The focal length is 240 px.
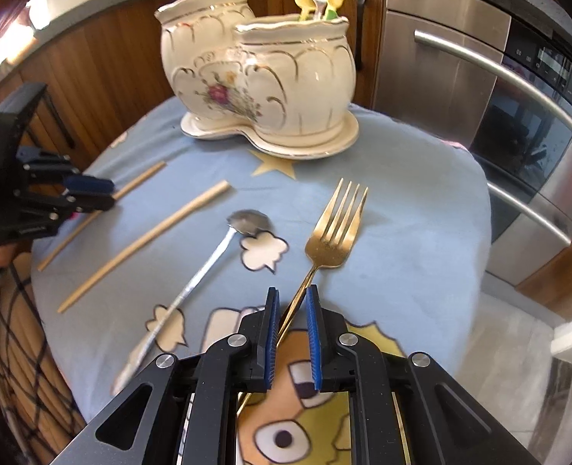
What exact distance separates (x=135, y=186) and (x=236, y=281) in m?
0.152

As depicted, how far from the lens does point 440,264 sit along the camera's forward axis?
0.131m

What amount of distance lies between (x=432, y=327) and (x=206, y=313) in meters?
0.134

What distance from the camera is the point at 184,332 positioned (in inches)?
4.82

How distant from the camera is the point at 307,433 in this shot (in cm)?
8.7

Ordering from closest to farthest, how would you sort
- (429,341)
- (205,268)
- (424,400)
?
(424,400) → (429,341) → (205,268)

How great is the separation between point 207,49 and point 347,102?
114mm

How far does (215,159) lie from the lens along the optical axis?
0.673 feet

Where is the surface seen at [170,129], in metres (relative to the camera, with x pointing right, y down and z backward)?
(-0.140, -0.124, -0.243)

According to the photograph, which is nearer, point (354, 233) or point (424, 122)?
point (354, 233)

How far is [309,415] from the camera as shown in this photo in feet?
0.304

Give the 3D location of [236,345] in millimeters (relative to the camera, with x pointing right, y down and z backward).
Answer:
(-17, 39, -74)

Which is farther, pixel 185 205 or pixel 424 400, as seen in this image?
pixel 185 205

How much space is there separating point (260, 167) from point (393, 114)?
12.98 inches

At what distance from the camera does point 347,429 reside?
85 millimetres

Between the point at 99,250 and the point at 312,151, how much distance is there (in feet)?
0.651

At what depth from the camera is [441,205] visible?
0.515ft

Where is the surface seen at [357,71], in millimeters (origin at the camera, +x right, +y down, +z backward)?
(125, -287, -337)

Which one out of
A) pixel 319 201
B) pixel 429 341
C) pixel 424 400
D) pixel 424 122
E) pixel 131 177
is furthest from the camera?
pixel 424 122

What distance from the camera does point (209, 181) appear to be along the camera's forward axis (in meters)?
0.190

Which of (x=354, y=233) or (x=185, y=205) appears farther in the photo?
(x=185, y=205)

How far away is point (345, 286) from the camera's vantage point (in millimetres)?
132

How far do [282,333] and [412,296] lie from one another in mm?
79
